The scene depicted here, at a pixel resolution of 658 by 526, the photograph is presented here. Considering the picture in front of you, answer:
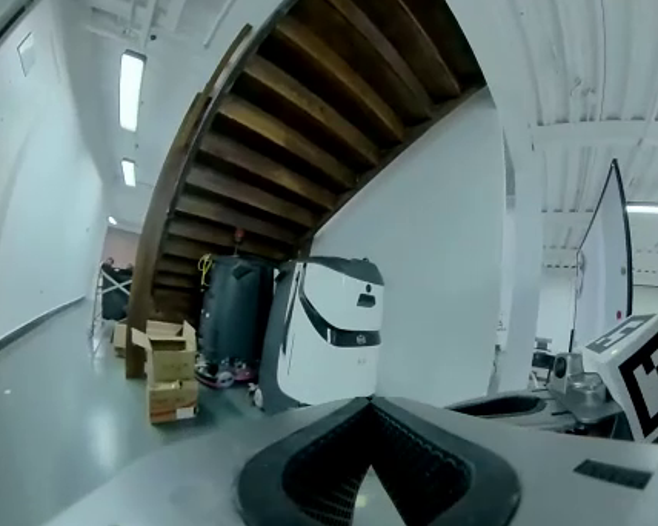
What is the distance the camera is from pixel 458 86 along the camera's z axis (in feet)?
4.25

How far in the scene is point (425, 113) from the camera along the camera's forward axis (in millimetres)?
1458

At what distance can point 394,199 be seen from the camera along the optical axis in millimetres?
1777

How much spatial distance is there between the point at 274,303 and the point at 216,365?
30.42 inches

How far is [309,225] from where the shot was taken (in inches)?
86.92

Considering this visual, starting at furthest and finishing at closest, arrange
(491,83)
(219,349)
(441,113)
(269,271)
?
1. (269,271)
2. (219,349)
3. (441,113)
4. (491,83)

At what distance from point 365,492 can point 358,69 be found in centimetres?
228.2

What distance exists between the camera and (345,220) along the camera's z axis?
2.14m

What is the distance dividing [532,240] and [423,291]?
51.74 inches

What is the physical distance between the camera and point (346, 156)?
5.812 ft

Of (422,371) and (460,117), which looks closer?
(422,371)

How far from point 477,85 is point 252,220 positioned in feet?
6.92

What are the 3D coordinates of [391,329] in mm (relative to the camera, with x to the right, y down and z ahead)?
(432, 470, 1531)

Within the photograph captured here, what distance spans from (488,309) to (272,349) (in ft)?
4.37

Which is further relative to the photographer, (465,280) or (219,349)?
(219,349)

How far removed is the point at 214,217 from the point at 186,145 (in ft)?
2.03

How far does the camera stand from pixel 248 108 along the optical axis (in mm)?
1317

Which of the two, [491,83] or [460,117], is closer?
[491,83]

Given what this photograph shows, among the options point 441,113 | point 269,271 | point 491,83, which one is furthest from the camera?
point 269,271

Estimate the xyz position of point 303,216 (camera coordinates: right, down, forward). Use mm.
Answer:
(-239, -437, 2157)

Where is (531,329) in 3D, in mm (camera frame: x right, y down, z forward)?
(1700, 546, 1461)

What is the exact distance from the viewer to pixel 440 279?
1357 mm

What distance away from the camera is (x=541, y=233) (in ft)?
5.22
